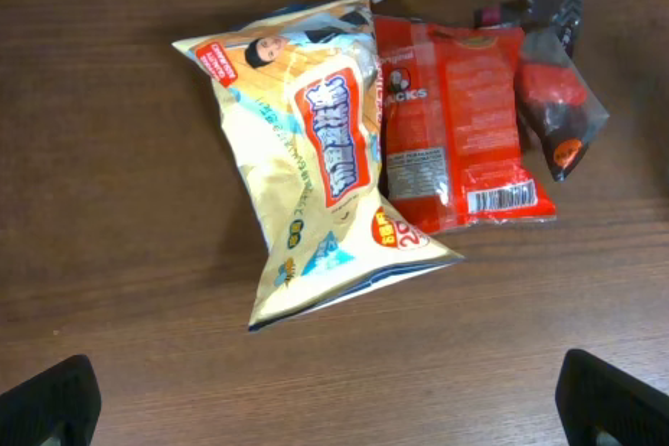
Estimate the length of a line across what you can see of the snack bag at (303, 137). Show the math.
Physical size ≈ 18.2 cm
Edges: (264, 19), (355, 294)
Apparent size = sqrt((355 - 264)^2 + (294 - 19)^2) = 290 px
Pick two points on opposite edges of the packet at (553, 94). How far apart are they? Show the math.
Physical size ≈ 9.4 cm
Edges: (525, 39), (584, 153)
Apparent size = sqrt((584 - 525)^2 + (153 - 39)^2) = 128 px
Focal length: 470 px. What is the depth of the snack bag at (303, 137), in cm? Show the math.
Distance = focal length * physical size / apparent size = 470 * 18.2 / 290 = 29.5 cm
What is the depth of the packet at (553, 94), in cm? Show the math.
Distance = focal length * physical size / apparent size = 470 * 9.4 / 128 = 34.5 cm
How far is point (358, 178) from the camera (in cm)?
27.4
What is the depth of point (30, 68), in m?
0.319
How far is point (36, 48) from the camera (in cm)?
32.1
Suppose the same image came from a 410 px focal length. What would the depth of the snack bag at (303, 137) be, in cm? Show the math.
Distance = focal length * physical size / apparent size = 410 * 18.2 / 290 = 25.7 cm
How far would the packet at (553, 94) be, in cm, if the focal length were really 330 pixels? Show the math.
Distance = focal length * physical size / apparent size = 330 * 9.4 / 128 = 24.2 cm
